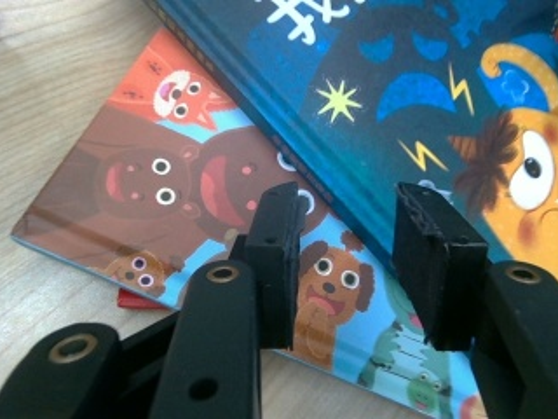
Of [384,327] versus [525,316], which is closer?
[525,316]

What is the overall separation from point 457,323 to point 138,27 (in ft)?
0.51

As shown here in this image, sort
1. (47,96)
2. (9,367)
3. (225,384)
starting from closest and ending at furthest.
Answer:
(225,384) < (9,367) < (47,96)

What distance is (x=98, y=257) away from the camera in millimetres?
111

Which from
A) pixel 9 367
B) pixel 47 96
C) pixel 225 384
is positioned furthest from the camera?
pixel 47 96

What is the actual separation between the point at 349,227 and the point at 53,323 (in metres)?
0.10

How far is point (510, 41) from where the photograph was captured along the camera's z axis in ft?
0.52

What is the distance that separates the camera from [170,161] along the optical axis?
12.2 centimetres

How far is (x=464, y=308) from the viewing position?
73 millimetres

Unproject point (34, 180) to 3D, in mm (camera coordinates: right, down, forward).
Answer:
(-82, -10, 133)

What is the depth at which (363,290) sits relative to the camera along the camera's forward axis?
4.84 inches

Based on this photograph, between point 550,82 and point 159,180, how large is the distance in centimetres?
16.7

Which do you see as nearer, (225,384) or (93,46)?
(225,384)

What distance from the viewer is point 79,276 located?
0.420 ft

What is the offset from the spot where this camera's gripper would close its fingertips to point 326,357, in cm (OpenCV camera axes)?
(-0.4, 4.3, 0.5)

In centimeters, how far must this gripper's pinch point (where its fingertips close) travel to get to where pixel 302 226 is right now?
1.8

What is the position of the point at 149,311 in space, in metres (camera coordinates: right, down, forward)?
(-0.042, 0.033, 0.128)

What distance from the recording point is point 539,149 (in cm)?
14.4

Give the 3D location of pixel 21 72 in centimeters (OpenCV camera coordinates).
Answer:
(-9.1, -4.9, 14.2)

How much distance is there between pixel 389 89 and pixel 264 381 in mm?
113

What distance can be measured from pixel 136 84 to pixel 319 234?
77mm

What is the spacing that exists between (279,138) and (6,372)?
0.353ft

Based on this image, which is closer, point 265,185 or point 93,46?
point 265,185

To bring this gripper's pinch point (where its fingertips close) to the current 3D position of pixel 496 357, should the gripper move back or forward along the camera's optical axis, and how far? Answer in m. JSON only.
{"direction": "back", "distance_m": 0.043}

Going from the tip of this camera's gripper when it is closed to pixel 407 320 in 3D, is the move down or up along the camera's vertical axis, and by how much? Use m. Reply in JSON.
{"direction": "down", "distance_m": 0.035}

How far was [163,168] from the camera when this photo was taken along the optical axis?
0.12m

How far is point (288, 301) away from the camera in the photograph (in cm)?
7.8
